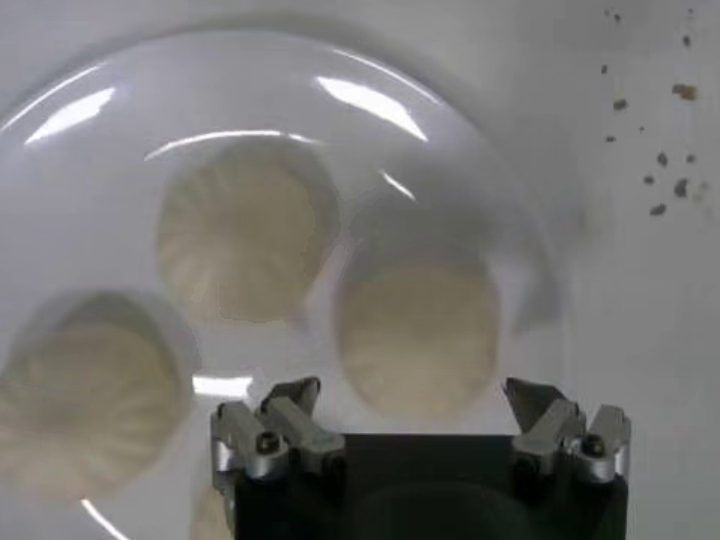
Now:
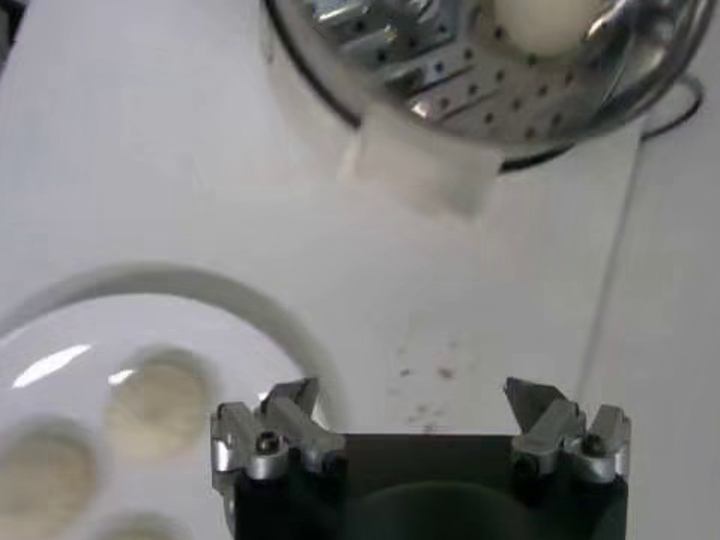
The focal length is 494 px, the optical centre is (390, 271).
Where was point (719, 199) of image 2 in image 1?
out of view
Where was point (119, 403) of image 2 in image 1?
[162, 260]
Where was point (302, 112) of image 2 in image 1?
out of view
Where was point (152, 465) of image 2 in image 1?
[240, 349]
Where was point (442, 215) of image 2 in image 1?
out of view
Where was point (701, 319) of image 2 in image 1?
out of view
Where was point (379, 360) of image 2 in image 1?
[559, 109]
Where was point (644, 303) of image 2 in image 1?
out of view
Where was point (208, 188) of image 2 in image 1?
out of view
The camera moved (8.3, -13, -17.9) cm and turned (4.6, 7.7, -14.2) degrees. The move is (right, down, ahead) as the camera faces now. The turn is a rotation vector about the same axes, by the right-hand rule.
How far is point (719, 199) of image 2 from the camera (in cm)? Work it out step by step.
Match in image 1: out of view, so can't triangulate
Depth by eye ≈ 56.3 cm
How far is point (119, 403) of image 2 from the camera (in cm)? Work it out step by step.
Match in image 1: (162, 260)
Lens distortion: small
With the camera's turn undone = (162, 260) rotated by (-4.6, -7.7, 14.2) degrees = (83, 232)
Shift in y = 232 − 403 = -171 px
Pixels from centre = 232 − 271 = -39 px
Depth = (focal length × move down − pixels from centre × move ahead) ÷ shift = (494 × (-13) − (-39) × (-17.9)) ÷ (-171) = (-6422 − 698.1) ÷ (-171) = -7120.1 ÷ (-171) = 41.6 cm
